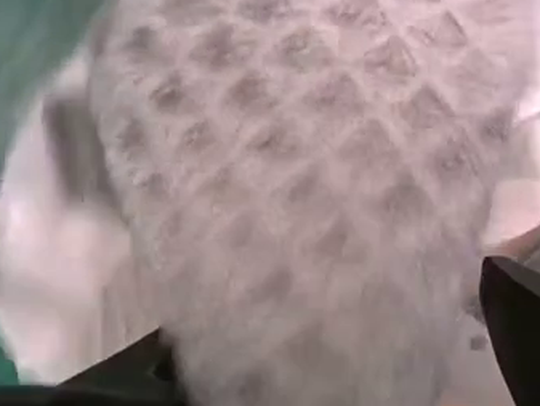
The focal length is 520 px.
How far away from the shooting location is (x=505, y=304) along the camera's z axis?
9.4cm

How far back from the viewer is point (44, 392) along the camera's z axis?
3.9cm

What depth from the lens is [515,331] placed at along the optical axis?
9.0 centimetres

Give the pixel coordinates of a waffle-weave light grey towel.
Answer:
(308,170)

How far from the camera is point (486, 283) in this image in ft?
0.34

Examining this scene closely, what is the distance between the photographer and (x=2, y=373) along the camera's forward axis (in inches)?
12.35

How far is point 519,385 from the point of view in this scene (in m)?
0.09

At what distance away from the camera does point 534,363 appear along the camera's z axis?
83mm
